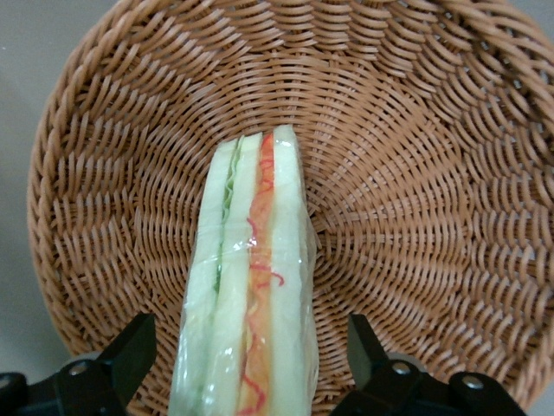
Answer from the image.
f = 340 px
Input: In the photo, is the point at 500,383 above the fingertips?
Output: No.
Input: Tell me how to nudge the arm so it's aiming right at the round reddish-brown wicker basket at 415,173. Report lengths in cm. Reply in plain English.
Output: About 9.2 cm to the right and 6.9 cm up.
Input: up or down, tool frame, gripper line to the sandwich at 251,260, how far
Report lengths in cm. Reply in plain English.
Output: About 3.6 cm up.
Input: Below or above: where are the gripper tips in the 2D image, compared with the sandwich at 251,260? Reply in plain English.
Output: In the 2D image, the gripper tips are below the sandwich at 251,260.
